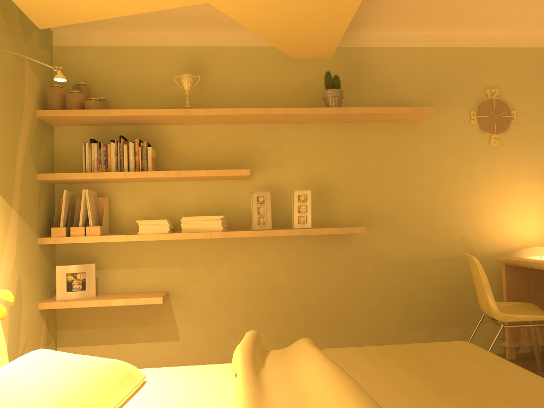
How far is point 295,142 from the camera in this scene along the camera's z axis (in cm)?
340

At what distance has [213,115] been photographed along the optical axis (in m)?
3.07

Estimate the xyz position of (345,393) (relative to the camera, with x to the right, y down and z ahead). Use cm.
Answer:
(23, 59, 146)

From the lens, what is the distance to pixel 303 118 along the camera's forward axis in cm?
326

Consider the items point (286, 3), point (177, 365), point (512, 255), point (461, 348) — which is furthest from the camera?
point (512, 255)

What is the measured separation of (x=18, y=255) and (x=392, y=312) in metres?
2.47

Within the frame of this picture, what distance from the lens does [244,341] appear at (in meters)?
2.02

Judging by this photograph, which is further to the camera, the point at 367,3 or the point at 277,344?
the point at 277,344

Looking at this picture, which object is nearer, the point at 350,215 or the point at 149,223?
the point at 149,223

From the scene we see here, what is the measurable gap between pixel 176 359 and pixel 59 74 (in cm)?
210

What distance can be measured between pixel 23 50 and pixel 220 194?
1494mm

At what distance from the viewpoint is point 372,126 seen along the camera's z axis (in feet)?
11.4

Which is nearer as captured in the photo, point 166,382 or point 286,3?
point 166,382

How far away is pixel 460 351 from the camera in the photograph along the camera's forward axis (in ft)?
6.83

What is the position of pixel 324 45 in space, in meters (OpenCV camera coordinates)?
(0.34, -1.02, 3.05)

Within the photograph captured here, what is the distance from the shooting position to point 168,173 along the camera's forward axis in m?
3.01

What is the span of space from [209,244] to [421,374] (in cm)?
186

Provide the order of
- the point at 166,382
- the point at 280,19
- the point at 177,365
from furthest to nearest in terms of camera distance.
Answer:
the point at 177,365
the point at 280,19
the point at 166,382

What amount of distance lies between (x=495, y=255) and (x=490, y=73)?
1.37 meters

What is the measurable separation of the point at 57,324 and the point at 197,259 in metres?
1.03

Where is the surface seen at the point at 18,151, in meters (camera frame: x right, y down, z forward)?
(-1.44, -0.30, 2.69)

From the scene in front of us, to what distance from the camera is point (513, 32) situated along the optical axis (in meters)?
3.55

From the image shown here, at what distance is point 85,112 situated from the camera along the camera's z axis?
9.77ft
